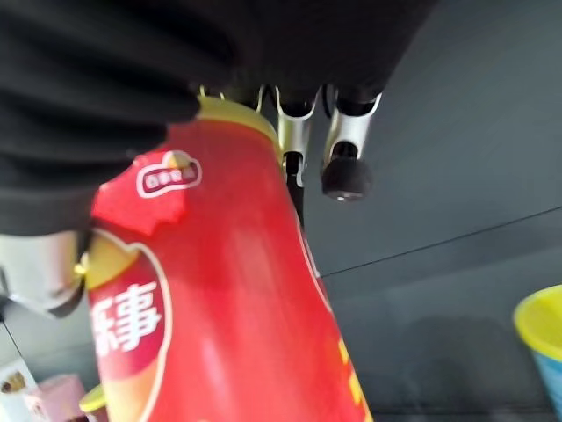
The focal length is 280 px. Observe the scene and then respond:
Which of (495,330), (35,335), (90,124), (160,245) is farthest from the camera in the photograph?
(35,335)

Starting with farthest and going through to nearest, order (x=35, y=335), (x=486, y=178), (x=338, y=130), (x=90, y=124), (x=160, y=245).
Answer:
(x=35, y=335), (x=486, y=178), (x=338, y=130), (x=160, y=245), (x=90, y=124)

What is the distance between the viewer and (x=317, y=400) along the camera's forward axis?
71 mm

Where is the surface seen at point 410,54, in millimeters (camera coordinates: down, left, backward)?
(-179, -150, -293)

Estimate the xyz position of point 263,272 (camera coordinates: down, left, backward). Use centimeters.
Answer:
(1.3, 0.1, -7.4)

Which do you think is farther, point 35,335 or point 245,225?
point 35,335

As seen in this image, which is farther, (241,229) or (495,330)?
(495,330)

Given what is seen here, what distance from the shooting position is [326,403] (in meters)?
0.07

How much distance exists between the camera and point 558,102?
9.92 inches

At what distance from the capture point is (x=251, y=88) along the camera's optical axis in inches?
3.65

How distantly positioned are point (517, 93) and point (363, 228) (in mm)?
197

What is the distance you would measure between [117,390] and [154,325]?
19mm

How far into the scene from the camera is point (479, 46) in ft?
0.88

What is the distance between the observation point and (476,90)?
27.8 cm

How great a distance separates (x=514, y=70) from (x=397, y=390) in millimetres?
397

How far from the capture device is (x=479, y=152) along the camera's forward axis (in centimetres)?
28.7

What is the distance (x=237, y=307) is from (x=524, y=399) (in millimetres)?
428

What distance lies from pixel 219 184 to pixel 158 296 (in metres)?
0.03

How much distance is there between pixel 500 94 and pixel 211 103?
32.2 cm

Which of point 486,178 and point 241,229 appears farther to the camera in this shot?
point 486,178

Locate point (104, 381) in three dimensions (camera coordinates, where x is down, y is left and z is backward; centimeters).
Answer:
(4.1, 4.3, -7.3)

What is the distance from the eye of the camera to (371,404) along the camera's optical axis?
15.83 inches

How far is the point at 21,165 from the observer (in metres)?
0.05
